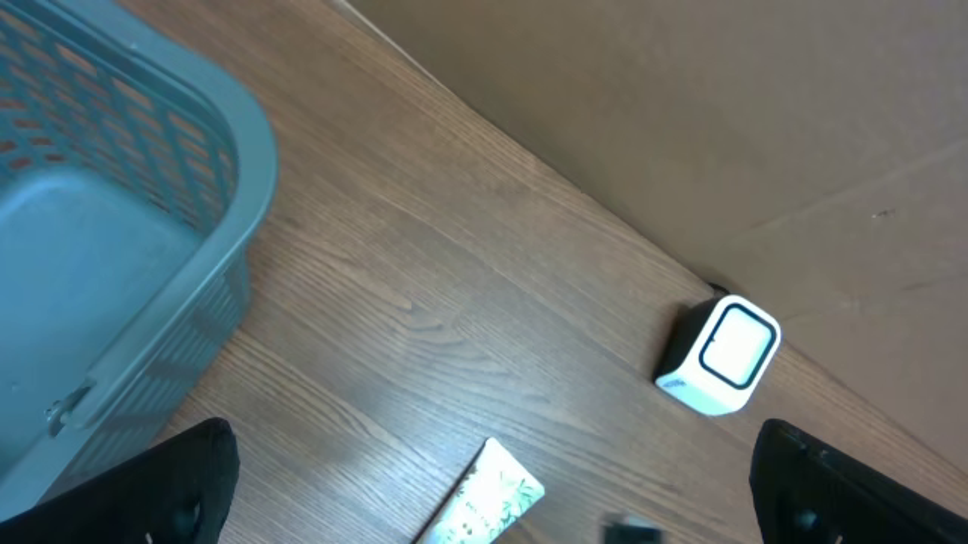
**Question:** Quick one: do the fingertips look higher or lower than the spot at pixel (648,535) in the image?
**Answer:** higher

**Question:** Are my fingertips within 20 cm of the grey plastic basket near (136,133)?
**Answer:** no

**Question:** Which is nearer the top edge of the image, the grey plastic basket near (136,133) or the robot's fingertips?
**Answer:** the grey plastic basket near (136,133)

